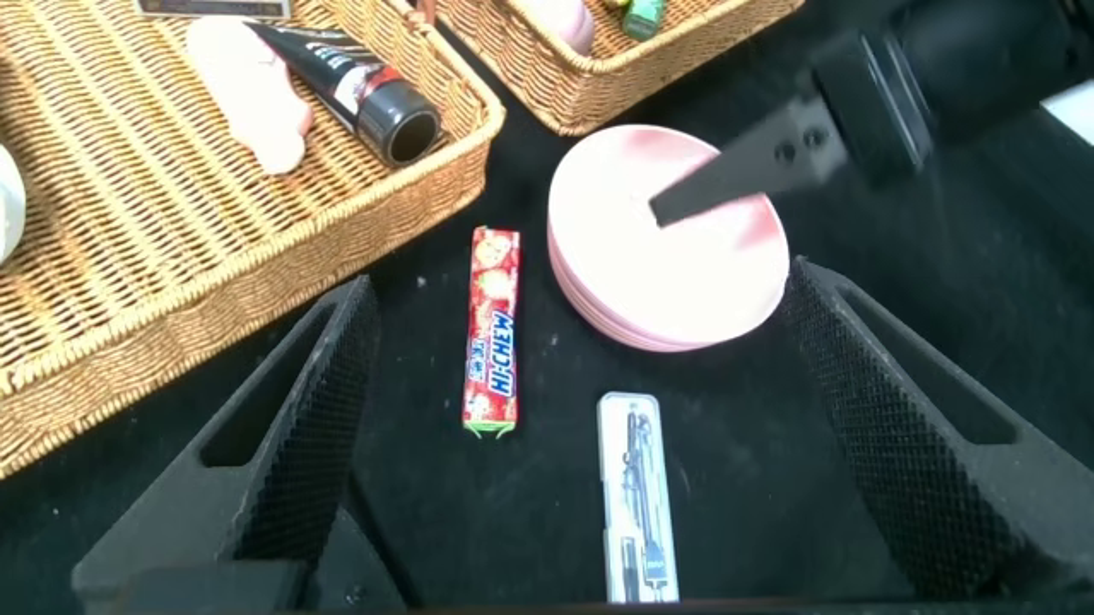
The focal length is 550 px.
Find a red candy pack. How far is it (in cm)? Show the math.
Pixel: (496, 245)
Opposite edges: (468, 332), (512, 332)
Apparent size = 512 - 468 = 44 px
Actual size ≈ 2.5 cm
Distance = focal length * actual size / apparent size = 550 * 2.5 / 44 = 31.2 cm
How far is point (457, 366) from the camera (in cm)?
32.4
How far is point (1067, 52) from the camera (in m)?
0.17
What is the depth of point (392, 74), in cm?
34.1
